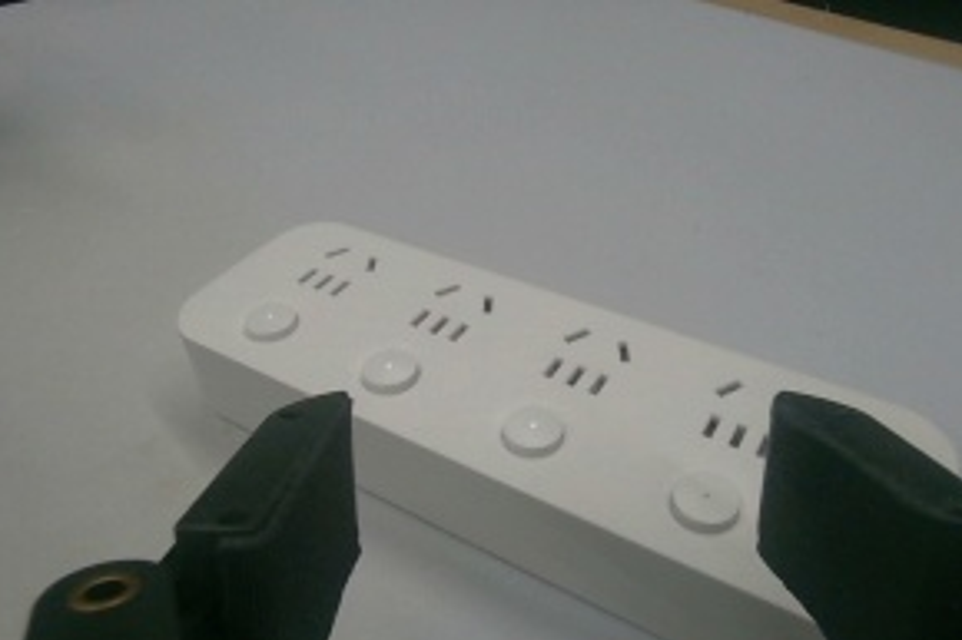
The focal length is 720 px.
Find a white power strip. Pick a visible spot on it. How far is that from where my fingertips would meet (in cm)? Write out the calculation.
Where the fingertips would meet: pixel (540, 439), depth: about 11.2 cm
White power strip: pixel (558, 429), depth: about 16.7 cm
Ahead = object depth - fingertip depth = 16.7 - 11.2 = 5.5 cm
Right of the fingertips: about 0.9 cm
Down from the fingertips: about 0.1 cm
Straight-line distance = sqrt(ahead^2 + right^2 + down^2) = sqrt(5.5^2 + 0.9^2 + 0.1^2) = 5.6 cm
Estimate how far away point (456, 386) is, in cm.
18.1
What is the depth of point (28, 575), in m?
0.181
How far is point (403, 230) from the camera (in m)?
0.291
